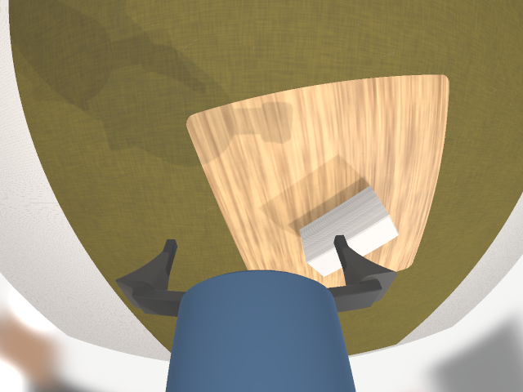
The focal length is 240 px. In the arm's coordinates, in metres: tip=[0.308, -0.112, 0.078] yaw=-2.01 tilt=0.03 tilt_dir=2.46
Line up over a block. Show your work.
Block: pixel (351, 222)
Going straight down, the gripper lands at: (254, 166)
Error right in the image ≈ 0.099 m
Error up in the image ≈ -0.045 m
Image right, in the arm's axes = (cos(yaw), sin(yaw)) = (cos(-2.01), sin(-2.01)) = (-0.425, -0.905)
Image up, in the arm's axes = (-sin(yaw), cos(yaw)) = (0.905, -0.425)
Move = error right · image right + error up · image up = 0.099 · (-0.425, -0.905) + (-0.045) · (0.905, -0.425) = (-0.083, -0.070) m
Goal = tip + move = (0.308, -0.112) + (-0.083, -0.070) = (0.225, -0.182) m
Length of the move = √((-0.083)² + (-0.070)²) = 0.109 m
Already lined up (within 0.02 m)? 0.109 ≥ 0.02, so no
